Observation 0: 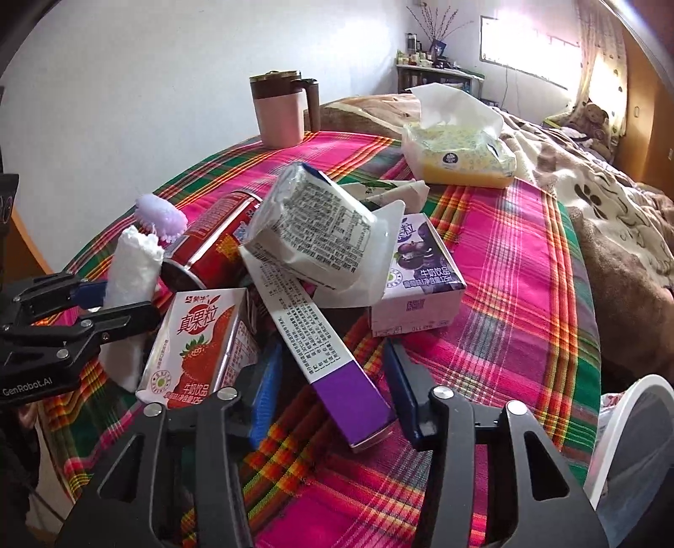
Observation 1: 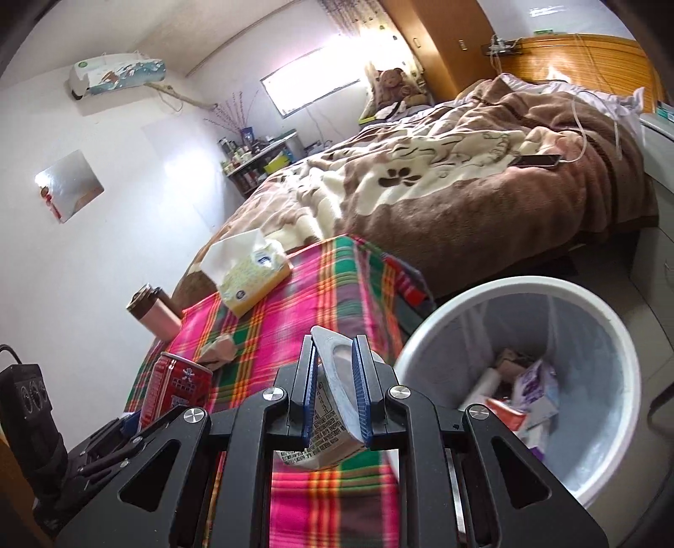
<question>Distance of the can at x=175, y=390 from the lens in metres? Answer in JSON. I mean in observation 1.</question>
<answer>{"answer_m": 0.157}</answer>
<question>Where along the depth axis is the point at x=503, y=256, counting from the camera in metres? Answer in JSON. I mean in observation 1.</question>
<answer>{"answer_m": 0.456}</answer>
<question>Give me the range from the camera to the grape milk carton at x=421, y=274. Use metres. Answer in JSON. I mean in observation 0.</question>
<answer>{"answer_m": 0.125}</answer>
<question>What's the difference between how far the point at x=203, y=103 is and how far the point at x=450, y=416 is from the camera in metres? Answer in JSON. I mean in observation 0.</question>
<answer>{"answer_m": 0.847}</answer>
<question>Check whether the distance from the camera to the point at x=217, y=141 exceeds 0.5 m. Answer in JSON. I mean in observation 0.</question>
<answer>{"answer": true}</answer>
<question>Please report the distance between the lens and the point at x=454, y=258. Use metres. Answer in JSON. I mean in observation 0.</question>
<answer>{"answer_m": 0.184}</answer>
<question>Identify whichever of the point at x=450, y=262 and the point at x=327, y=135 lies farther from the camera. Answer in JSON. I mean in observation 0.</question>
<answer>{"answer": "point at x=327, y=135"}</answer>
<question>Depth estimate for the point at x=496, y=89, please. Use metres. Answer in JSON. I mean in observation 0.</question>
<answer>{"answer_m": 1.509}</answer>
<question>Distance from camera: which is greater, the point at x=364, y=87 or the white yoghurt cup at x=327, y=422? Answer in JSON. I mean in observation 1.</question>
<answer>{"answer": "point at x=364, y=87"}</answer>
